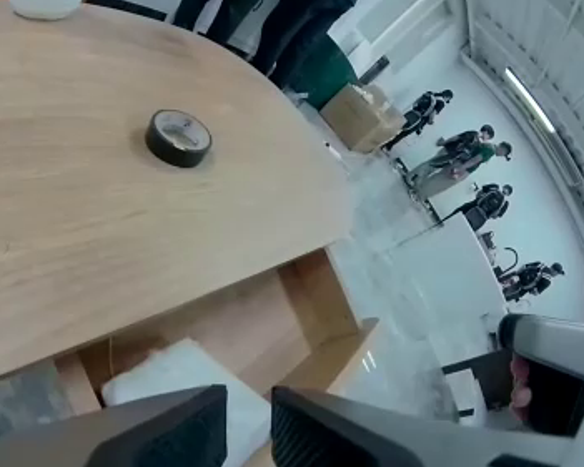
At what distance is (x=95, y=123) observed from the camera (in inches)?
5.96

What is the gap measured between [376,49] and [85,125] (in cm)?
445.5

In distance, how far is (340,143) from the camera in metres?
2.54

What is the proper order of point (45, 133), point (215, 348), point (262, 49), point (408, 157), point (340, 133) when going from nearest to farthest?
point (45, 133) < point (215, 348) < point (262, 49) < point (340, 133) < point (408, 157)

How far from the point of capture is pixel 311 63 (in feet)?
7.72

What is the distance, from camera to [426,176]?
155.67 inches

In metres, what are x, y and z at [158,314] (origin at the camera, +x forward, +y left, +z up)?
(0.119, 0.072, -0.044)

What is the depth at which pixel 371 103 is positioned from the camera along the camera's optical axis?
8.241ft

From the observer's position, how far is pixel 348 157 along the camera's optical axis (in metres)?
2.47

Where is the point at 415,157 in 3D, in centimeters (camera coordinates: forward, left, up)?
(500.8, -254.2, 159.4)

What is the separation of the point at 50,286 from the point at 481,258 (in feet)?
7.19

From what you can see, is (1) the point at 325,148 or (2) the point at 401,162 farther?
(2) the point at 401,162

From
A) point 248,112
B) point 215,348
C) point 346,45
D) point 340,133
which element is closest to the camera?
point 215,348

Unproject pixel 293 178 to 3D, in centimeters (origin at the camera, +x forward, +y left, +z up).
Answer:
(31.1, -0.3, 6.8)

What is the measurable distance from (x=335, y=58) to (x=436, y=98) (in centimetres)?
286.2

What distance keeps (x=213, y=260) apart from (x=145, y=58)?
0.915ft

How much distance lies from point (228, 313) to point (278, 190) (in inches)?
5.89

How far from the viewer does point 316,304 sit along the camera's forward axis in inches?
14.94

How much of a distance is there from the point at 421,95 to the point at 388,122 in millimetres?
2400

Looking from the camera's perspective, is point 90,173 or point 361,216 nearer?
point 90,173

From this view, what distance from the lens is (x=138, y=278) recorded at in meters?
0.12

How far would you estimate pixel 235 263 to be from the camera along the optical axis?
174 mm

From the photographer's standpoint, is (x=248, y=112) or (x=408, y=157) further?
(x=408, y=157)
